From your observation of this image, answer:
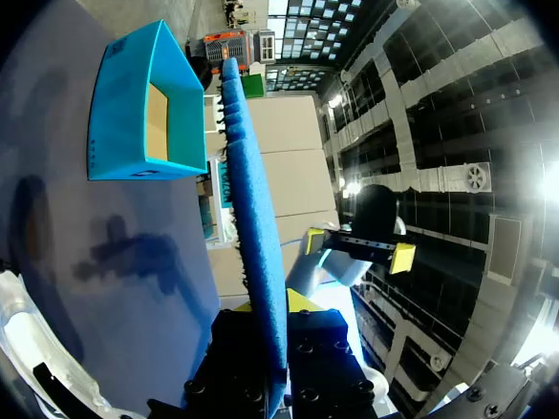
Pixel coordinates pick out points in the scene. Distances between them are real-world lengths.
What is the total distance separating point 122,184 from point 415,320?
609.3 cm

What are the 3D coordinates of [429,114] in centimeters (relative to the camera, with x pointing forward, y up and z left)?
(326.1, 219.2, -338.8)

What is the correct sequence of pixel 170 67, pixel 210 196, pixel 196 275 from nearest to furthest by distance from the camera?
pixel 170 67 → pixel 196 275 → pixel 210 196

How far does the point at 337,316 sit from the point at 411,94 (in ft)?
17.200

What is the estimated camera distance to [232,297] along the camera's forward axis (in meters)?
2.076

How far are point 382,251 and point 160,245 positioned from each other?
21.04 inches

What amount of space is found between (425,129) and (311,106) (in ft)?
10.255

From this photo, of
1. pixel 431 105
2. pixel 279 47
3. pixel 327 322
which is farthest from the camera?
pixel 279 47

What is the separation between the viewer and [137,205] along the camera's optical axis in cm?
39.6

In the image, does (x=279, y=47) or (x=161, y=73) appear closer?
(x=161, y=73)

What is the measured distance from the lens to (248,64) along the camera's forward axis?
9.242ft

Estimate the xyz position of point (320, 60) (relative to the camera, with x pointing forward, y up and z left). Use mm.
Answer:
(5969, 5609, -1517)

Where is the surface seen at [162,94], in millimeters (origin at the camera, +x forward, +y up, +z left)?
(503, 377, 382)

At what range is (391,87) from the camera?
12.837 ft

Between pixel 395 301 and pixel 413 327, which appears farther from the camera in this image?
pixel 395 301

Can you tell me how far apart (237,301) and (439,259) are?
4321mm

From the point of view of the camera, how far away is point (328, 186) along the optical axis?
2356mm

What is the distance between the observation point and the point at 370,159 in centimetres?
556.2

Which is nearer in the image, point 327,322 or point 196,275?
point 327,322

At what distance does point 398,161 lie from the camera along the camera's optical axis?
4479mm

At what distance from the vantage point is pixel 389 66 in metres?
3.681

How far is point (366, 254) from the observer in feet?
0.863

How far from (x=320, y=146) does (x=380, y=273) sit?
489.7cm
